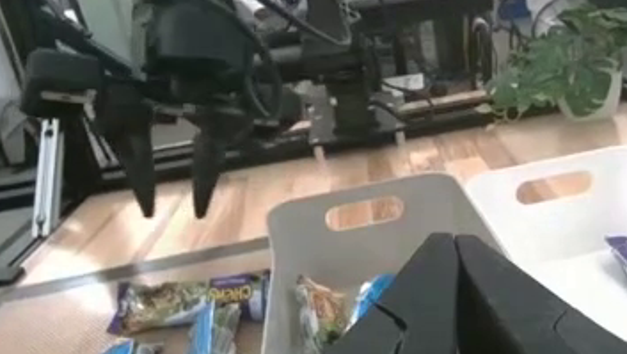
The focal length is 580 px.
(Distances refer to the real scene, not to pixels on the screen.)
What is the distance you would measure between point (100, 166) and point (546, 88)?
595mm

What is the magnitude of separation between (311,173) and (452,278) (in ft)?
2.077

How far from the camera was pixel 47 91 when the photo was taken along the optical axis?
0.388m

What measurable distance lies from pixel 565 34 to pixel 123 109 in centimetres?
51.6

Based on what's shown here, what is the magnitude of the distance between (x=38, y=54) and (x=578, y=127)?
56.5 centimetres

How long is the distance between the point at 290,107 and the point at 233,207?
236 mm

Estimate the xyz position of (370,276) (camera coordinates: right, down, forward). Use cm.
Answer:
(4.5, 7.6, 44.6)

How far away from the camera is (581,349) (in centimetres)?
6.1

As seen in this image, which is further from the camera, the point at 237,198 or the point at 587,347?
the point at 237,198

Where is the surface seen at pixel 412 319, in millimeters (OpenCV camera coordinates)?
(12, 17, 71)

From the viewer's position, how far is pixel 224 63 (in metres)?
0.396

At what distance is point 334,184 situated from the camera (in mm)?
661

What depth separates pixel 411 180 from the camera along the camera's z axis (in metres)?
0.421

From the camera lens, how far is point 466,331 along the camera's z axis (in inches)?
3.34

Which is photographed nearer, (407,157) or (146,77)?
(146,77)

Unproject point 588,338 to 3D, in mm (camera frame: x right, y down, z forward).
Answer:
(31, 19, 63)

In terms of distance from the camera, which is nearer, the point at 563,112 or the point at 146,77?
the point at 146,77

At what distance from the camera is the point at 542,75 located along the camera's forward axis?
642mm

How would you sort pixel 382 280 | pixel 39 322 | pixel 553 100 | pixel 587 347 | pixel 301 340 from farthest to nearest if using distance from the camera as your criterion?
pixel 553 100 → pixel 39 322 → pixel 382 280 → pixel 301 340 → pixel 587 347

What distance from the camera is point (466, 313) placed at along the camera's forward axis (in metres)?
0.084

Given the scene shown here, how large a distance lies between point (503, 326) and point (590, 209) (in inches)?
15.05

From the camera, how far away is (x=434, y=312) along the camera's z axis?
7.2 cm

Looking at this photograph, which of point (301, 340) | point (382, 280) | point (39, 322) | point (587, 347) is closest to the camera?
point (587, 347)
